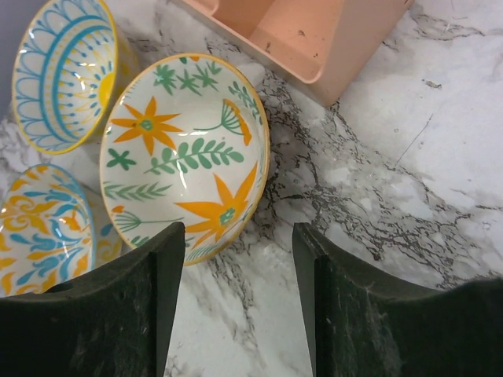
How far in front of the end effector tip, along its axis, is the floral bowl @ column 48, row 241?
61 mm
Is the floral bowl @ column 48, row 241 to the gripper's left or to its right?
Left
